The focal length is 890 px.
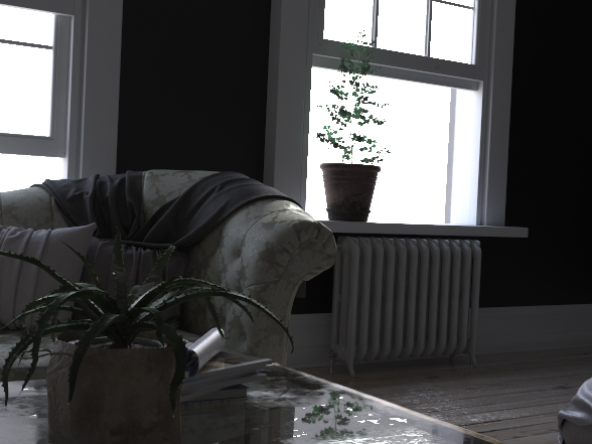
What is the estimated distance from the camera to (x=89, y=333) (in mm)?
1416

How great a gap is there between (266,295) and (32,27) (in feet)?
6.83

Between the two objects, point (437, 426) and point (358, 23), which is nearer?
point (437, 426)

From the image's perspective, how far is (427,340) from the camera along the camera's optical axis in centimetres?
573

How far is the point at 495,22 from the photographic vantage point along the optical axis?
6.02 m

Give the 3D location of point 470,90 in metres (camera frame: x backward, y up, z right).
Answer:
(-6.04, 0.90, 1.20)

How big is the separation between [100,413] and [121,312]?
0.18m

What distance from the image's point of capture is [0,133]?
4528mm

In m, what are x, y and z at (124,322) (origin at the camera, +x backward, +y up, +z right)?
(-1.53, -0.17, -0.29)

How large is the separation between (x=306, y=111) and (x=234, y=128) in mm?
450

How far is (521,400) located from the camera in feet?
15.5

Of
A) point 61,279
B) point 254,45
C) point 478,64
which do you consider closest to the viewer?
point 61,279

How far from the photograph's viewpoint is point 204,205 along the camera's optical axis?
3.94 m

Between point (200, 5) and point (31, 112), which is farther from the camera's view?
point (200, 5)

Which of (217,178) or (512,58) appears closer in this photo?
(217,178)

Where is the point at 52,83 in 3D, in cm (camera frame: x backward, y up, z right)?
(-464, 70, -123)

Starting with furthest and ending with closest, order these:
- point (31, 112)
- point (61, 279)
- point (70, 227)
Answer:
1. point (31, 112)
2. point (70, 227)
3. point (61, 279)

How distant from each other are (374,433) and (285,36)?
149 inches

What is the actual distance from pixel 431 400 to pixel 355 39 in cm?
226

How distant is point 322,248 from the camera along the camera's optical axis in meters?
3.57

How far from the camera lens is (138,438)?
1.47 meters

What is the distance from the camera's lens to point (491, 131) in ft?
19.8

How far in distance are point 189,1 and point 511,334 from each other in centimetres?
325
